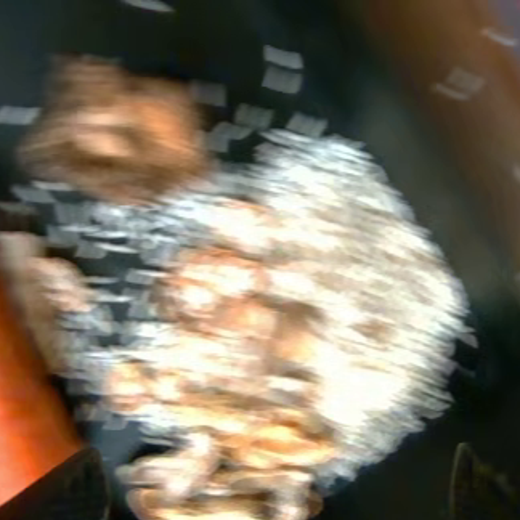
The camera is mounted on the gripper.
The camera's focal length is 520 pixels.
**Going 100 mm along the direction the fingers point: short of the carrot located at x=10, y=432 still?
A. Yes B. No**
B.

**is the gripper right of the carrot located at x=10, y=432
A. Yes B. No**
A.

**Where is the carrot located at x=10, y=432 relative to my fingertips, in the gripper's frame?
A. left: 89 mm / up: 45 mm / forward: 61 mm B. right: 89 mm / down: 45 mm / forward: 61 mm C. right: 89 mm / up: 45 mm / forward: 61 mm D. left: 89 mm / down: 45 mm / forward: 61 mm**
D.

